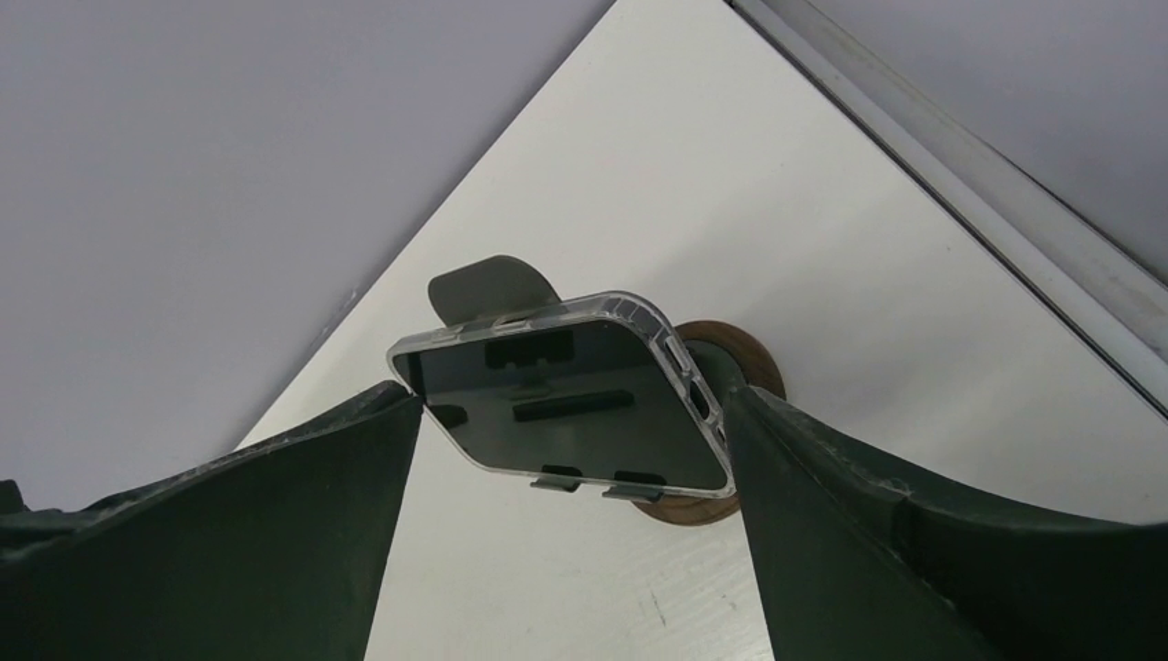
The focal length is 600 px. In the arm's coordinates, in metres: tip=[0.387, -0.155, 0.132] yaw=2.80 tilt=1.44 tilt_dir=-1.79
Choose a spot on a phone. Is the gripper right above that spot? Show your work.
Phone: at (565, 393)
Going straight down, the gripper lands at: (672, 441)
Gap right in the picture ~ -0.030 m
Gap up in the picture ~ 0.020 m
Picture right, in the arm's axes = (cos(yaw), sin(yaw)) = (cos(2.80), sin(2.80)) = (-0.942, 0.335)
Picture up, in the arm's axes = (-sin(yaw), cos(yaw)) = (-0.335, -0.942)
Move = gap right * picture right + gap up * picture up = -0.030 * (-0.942, 0.335) + 0.020 * (-0.335, -0.942) = (0.022, -0.029) m
Target = tip + move = (0.387, -0.155) + (0.022, -0.029) = (0.409, -0.184) m
Distance to move = sqrt(0.022**2 + (-0.029)**2) = 0.036 m
Lined up (within 0.02 m)? 0.036 >= 0.02, so no
